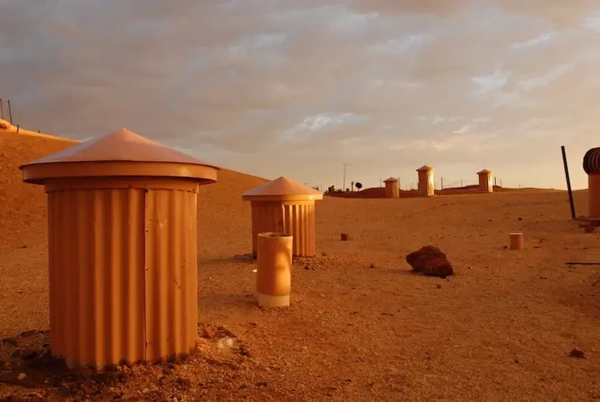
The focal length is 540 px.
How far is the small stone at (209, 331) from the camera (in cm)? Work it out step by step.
Endpoints: (199, 331), (217, 331)
True size ≈ 19.0 cm
Size in pixels = 217 − 199 = 18 px
Distance from the camera = focal length × true size / size in pixels = 540 × 19.0 / 18 = 570.0 cm
